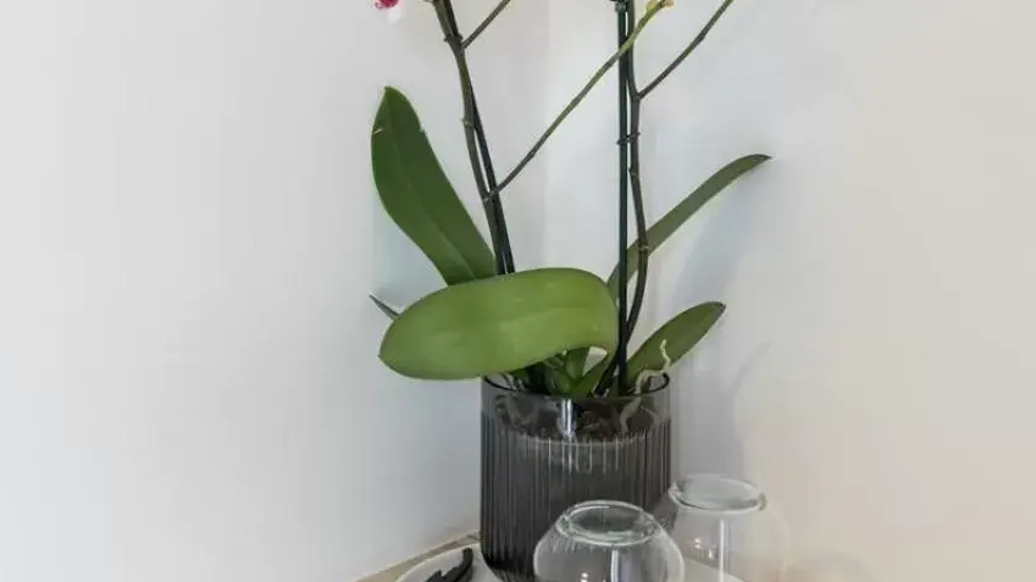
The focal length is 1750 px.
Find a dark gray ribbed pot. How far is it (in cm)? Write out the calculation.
Location: (564, 465)
Opposite edges: (482, 514), (669, 403)
Span in the image = sqrt((669 - 482)^2 + (514 - 403)^2) = 217 px
Real span: about 15.0 cm
Distance from the camera = focal length * real span / span in the image = 1750 * 15.0 / 217 = 121.0 cm
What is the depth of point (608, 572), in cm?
111.0
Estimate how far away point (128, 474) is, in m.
1.15
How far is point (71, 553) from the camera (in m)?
1.12
